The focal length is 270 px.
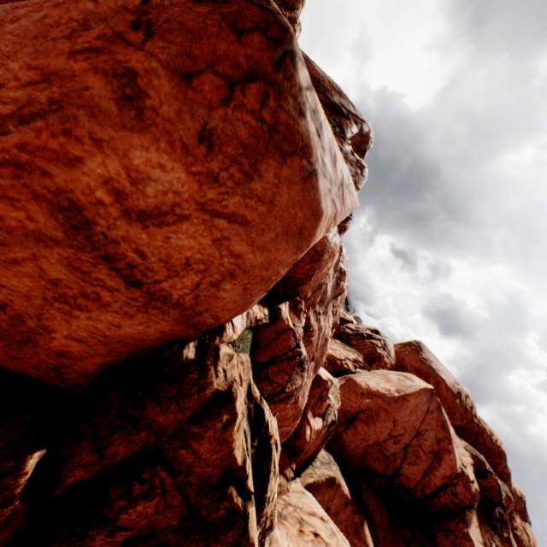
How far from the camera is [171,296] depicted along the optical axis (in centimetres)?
252

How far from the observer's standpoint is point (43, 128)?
5.99ft

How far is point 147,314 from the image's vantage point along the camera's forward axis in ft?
8.30

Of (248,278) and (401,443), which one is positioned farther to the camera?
(401,443)

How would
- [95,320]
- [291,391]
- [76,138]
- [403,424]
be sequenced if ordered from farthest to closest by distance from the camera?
[403,424] → [291,391] → [95,320] → [76,138]

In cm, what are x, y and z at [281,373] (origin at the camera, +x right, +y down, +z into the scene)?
(16, 194, 532)

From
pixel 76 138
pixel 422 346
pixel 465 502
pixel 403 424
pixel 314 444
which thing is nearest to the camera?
pixel 76 138

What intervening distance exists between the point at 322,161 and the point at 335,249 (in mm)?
3550

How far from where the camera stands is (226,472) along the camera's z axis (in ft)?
9.76

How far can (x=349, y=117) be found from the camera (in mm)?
8391

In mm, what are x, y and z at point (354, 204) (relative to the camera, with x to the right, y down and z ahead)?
(1245, -1060, 4215)

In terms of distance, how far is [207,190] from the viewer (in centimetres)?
221

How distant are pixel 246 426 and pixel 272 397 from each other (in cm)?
158

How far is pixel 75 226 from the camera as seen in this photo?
2104 millimetres

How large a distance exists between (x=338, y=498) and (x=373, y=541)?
5791 mm

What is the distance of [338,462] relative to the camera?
75.1 ft

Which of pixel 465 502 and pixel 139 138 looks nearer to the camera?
pixel 139 138

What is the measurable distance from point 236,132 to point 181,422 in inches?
110

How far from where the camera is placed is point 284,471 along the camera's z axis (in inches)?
623

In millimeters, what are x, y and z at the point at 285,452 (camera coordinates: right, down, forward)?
(685, 10628, 16234)

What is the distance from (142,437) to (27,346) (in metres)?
1.33

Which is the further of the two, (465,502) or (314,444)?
(465,502)

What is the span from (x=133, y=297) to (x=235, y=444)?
1.97 meters
